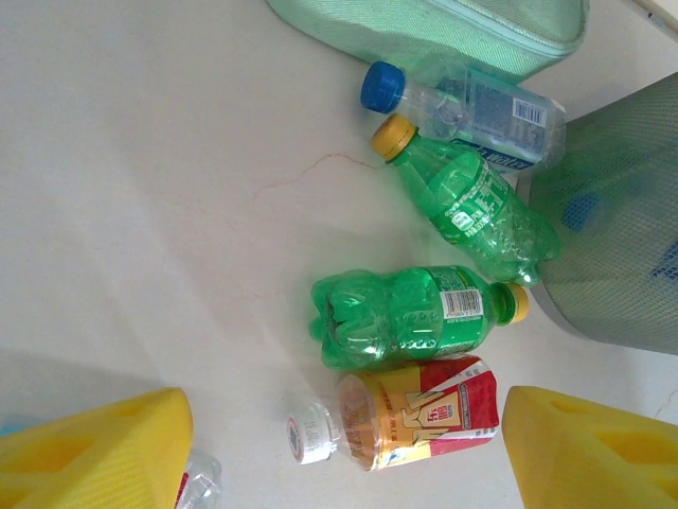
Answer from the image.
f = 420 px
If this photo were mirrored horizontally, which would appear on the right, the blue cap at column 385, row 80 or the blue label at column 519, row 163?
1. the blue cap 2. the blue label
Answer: 1
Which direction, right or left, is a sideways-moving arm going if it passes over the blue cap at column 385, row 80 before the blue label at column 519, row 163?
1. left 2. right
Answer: 2
